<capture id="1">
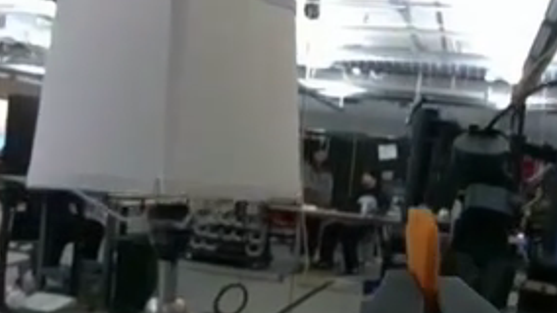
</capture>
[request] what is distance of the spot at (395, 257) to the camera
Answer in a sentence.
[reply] Along the camera's viewing axis, the spot at (395, 257) is 61.7 cm out.
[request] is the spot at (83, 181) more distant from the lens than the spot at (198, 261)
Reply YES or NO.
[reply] NO
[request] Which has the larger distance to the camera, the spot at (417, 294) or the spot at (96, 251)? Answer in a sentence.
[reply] Checking the spot at (417, 294) against the spot at (96, 251), the farther from the camera turns out to be the spot at (96, 251).
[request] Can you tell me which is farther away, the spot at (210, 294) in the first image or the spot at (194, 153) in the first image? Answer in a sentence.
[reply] Between the spot at (210, 294) in the first image and the spot at (194, 153) in the first image, the more distant from the lens is the spot at (210, 294) in the first image.
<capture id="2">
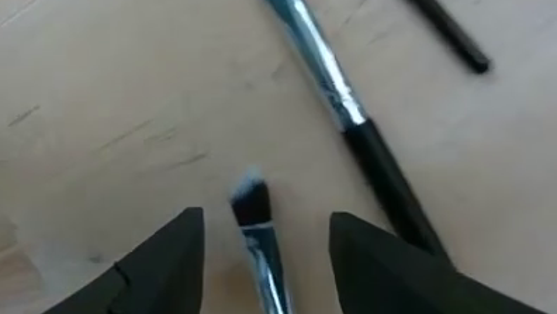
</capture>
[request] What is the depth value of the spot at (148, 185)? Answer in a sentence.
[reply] From the lens, the spot at (148, 185) is about 10.8 cm away.
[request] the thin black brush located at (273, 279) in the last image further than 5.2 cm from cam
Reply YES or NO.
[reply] YES
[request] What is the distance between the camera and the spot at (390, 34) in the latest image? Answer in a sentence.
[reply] Seen from the camera, the spot at (390, 34) in the latest image lies at a depth of 10.9 cm.
